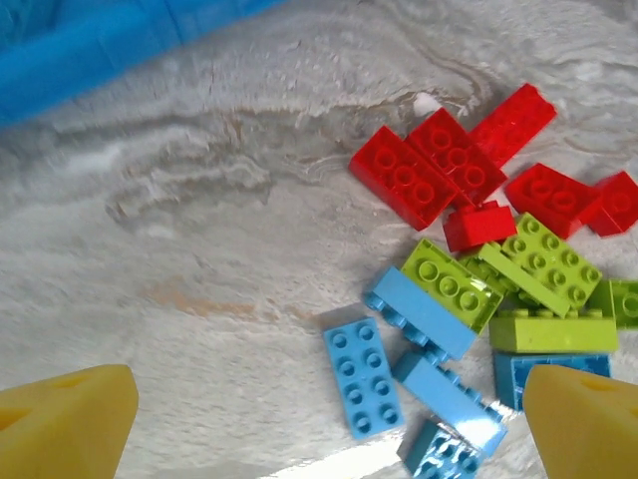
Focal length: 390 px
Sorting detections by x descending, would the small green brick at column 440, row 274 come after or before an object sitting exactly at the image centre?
Before.
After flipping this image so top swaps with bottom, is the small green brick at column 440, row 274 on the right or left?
Right.
